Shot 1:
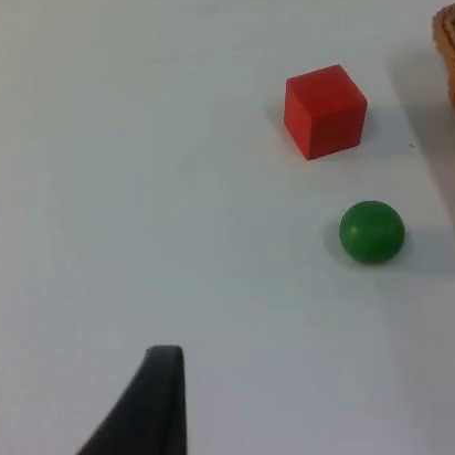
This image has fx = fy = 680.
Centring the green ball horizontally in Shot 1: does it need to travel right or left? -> left
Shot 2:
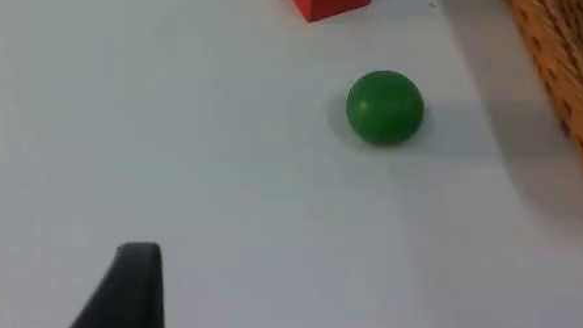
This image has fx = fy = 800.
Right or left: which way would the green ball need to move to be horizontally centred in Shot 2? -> left
